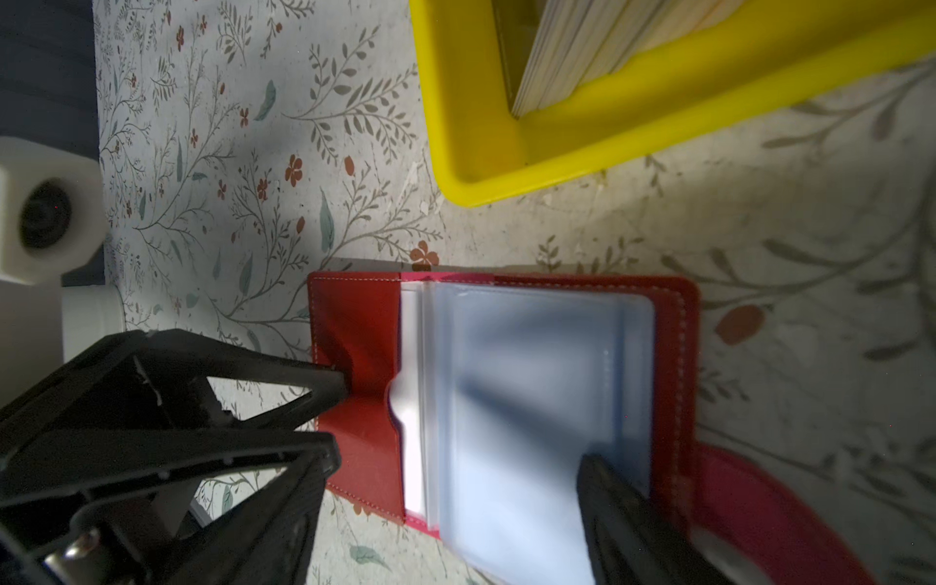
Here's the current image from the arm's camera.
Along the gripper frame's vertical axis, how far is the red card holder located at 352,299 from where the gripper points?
13 mm up
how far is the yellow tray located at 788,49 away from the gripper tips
127 mm
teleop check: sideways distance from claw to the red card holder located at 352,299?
45 mm to the left
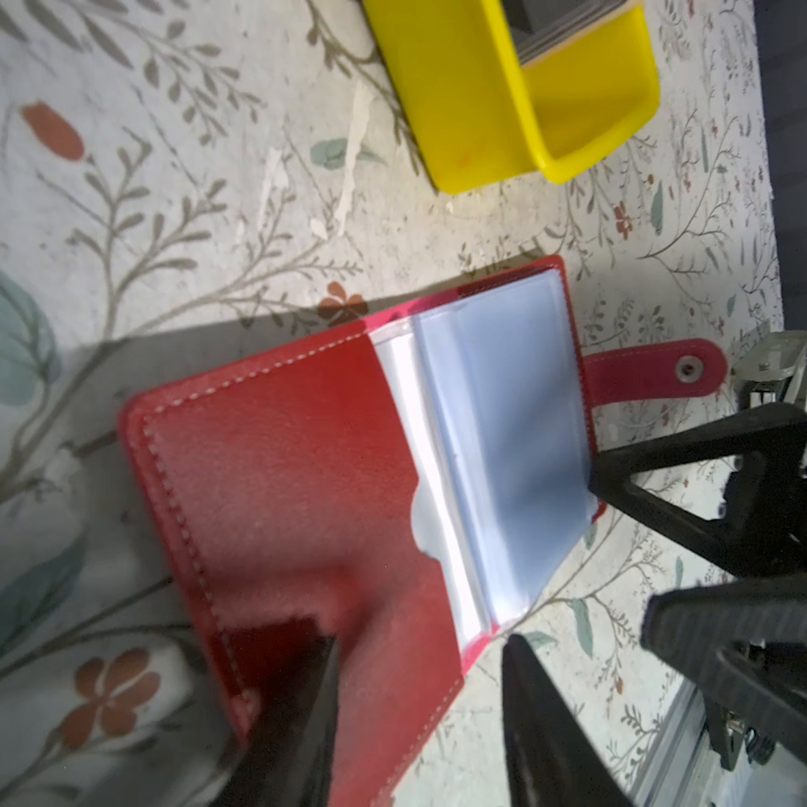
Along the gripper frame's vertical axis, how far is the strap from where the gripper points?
21 mm up
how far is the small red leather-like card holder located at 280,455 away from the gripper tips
49 mm
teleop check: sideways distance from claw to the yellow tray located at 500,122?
22 mm to the right
